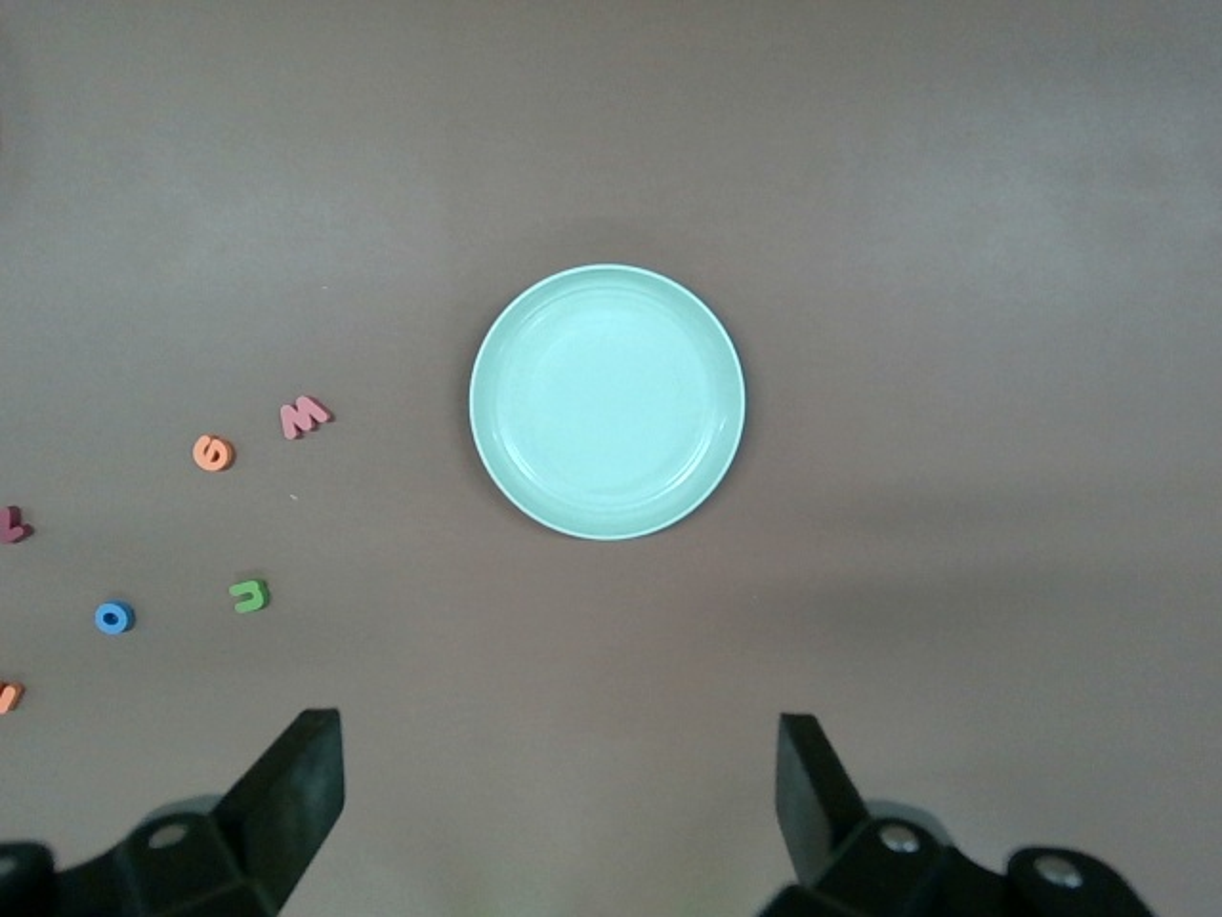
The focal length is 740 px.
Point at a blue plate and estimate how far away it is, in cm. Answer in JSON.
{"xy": [608, 396], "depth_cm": 55.3}
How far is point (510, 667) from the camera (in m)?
0.593
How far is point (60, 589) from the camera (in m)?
0.576
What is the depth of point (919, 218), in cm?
53.9
